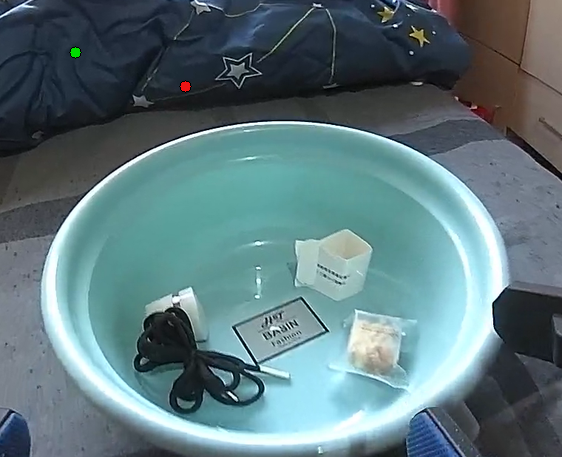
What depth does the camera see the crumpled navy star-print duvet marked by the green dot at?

51.6 cm

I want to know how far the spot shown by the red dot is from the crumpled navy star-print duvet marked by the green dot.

15.2 cm

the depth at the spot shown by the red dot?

55.2 cm

